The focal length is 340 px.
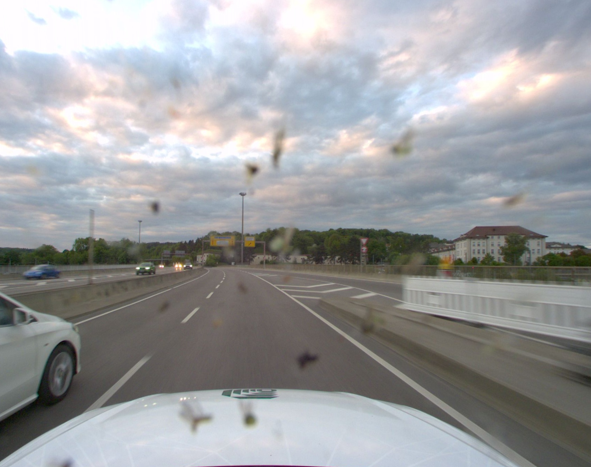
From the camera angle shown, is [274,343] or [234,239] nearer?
[274,343]

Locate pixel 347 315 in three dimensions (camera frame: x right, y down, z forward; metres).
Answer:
(1.28, 2.04, 8.67)

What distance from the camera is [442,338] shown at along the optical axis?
18.2ft

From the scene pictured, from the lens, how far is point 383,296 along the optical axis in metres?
15.1

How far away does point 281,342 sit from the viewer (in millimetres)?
6305

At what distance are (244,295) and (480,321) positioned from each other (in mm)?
10221

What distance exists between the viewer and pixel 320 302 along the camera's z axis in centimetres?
1158

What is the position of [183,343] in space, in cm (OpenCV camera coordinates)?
(-219, 209, 612)

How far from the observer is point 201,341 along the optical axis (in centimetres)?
626

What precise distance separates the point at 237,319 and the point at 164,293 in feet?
30.2

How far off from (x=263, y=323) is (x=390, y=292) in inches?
388

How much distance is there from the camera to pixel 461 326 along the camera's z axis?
6.77m

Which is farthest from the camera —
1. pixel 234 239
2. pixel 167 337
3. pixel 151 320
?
pixel 234 239

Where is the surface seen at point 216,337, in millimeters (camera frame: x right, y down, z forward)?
(-1678, 2128, 6733)

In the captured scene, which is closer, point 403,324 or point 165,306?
point 403,324

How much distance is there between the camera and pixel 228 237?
76.1 m

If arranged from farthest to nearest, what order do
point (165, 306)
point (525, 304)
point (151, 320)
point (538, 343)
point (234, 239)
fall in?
point (234, 239) > point (165, 306) > point (151, 320) > point (525, 304) > point (538, 343)

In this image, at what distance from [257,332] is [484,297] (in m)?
4.96

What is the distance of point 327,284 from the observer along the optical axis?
23314 millimetres

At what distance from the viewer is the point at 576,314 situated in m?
6.36

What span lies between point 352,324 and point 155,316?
5555 mm

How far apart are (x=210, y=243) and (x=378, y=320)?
70.7 meters

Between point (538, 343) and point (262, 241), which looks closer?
point (538, 343)
